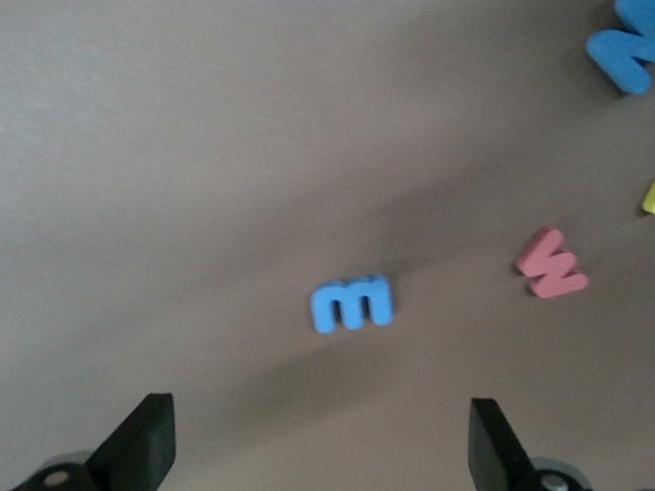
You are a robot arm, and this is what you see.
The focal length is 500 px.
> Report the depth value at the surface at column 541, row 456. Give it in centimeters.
28.2cm
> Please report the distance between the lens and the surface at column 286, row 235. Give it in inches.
9.2in
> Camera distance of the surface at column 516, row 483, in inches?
4.4in
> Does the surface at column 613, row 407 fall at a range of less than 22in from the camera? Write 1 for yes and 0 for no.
1
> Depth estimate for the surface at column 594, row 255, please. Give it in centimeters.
24.0cm
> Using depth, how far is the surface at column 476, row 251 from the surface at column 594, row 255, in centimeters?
6.0cm
